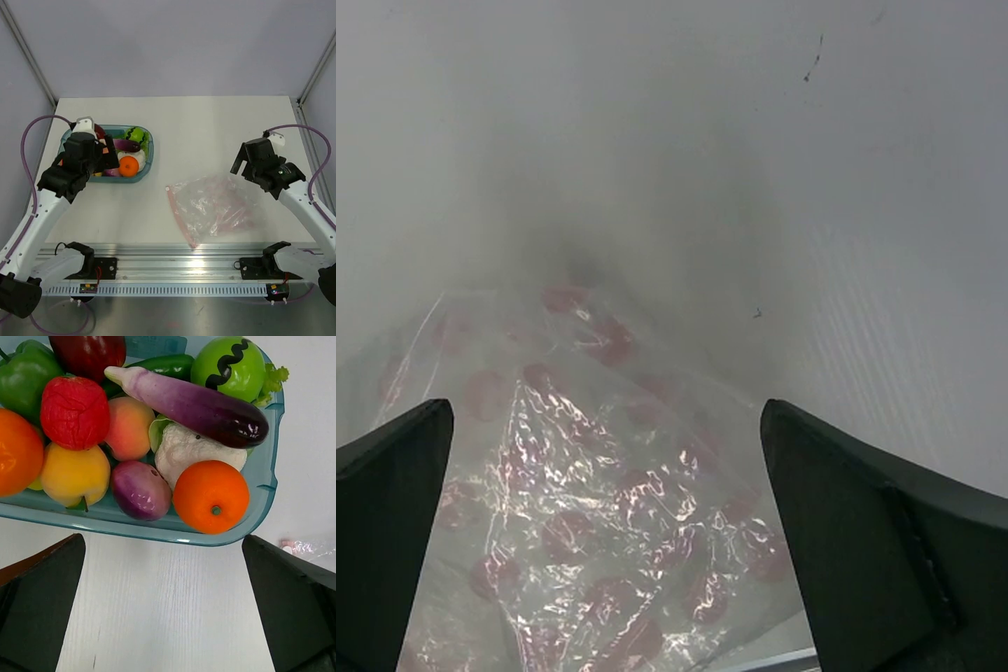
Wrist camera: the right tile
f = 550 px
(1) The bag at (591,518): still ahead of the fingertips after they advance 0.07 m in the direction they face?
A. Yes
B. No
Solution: B
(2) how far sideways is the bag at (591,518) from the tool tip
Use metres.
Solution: 0.009 m to the left
